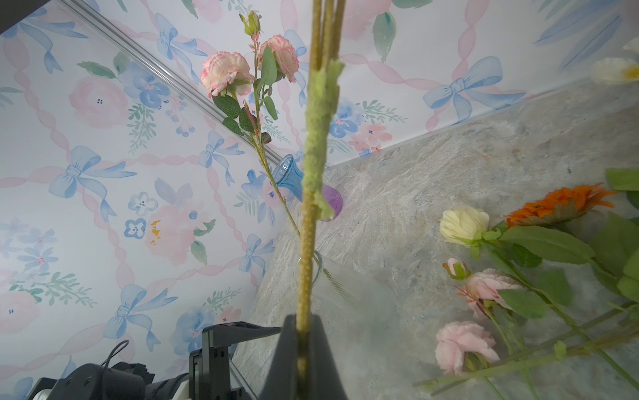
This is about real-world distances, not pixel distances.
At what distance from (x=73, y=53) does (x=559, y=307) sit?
1.192 metres

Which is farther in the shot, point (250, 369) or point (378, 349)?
point (250, 369)

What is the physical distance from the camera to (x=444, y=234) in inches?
15.85

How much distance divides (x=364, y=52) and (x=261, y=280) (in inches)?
31.95

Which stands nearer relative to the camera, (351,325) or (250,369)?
(351,325)

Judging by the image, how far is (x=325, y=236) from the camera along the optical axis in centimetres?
70.5

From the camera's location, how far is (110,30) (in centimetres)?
70.4

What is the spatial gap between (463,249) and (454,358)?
17.0 centimetres

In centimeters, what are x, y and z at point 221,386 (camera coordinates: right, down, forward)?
(-8.7, 18.9, 24.2)

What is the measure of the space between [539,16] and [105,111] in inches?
40.56

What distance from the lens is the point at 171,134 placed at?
0.789 metres

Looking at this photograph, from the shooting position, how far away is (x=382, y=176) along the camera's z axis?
25.00 inches

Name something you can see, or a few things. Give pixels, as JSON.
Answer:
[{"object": "clear ribbed glass vase", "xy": [349, 295]}, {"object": "blue-to-purple glass vase", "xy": [291, 177]}]

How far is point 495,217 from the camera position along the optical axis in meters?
0.377

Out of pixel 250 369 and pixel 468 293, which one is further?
pixel 250 369

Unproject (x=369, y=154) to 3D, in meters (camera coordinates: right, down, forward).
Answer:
(0.221, -0.138, 0.734)

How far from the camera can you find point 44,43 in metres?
0.626

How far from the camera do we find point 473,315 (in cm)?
33.7
